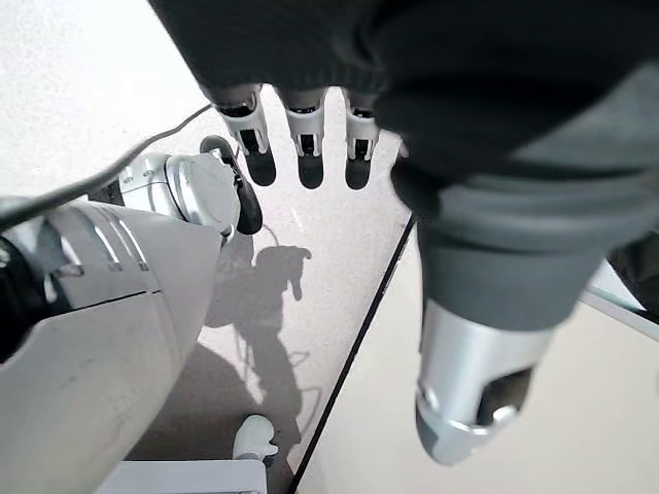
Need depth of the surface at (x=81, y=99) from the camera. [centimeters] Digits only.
53.8
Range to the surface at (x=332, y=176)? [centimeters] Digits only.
69.3
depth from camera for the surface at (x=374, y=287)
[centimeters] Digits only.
79.3
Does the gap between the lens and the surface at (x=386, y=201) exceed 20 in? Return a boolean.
true
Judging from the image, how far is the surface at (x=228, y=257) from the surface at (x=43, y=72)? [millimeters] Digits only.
416
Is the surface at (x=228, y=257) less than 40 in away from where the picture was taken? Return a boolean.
true
